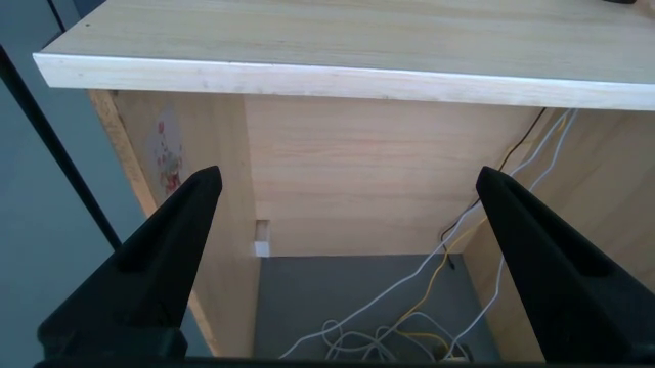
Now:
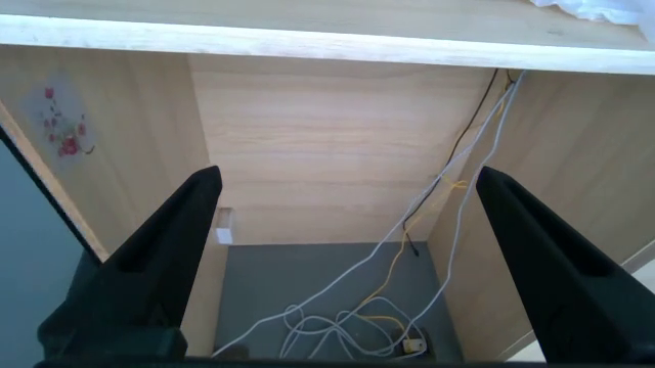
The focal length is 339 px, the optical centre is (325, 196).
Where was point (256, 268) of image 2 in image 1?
[291, 282]
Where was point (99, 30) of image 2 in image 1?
[278, 74]
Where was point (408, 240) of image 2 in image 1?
[445, 253]
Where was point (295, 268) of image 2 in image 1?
[331, 282]
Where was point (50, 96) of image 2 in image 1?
[161, 131]
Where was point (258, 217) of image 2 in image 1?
[294, 230]
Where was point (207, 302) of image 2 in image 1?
[249, 320]
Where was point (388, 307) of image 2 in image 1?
[428, 322]
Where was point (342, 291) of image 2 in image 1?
[380, 306]
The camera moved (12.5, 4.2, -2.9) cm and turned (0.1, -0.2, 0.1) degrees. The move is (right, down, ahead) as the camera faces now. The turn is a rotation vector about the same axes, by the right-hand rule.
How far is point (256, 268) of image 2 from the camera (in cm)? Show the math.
Same point in image 1: (291, 282)
Lens distortion: small
With the camera's turn undone = (291, 282) rotated by (-0.1, 0.2, -0.1) degrees = (292, 283)
Parallax in x = 292 - 256 = 36 px
Pixels from centre = 292 - 325 = -33 px
Depth = (focal length * move right - pixels from centre * move ahead) / parallax = (339 * 12.5 - (-33) * (-2.9)) / 36 = (4237.5 - 95.7) / 36 = 4141.8 / 36 = 115.1 cm
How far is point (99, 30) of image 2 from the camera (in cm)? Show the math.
Same point in image 1: (278, 74)
Lens distortion: small
With the camera's turn undone = (278, 74) rotated by (-0.1, 0.2, -0.1) degrees = (279, 75)
Parallax in x = 279 - 99 = 180 px
Pixels from centre = 279 - 325 = -46 px
Depth = (focal length * move right - pixels from centre * move ahead) / parallax = (339 * 12.5 - (-46) * (-2.9)) / 180 = (4237.5 - 133.4) / 180 = 4104.1 / 180 = 22.8 cm
